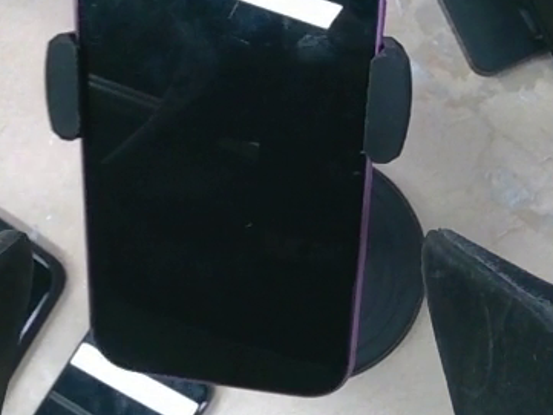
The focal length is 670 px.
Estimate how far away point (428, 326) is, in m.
0.313
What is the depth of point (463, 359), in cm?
12.4
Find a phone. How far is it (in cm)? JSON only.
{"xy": [230, 57], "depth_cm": 14.9}
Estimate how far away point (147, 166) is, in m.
0.160
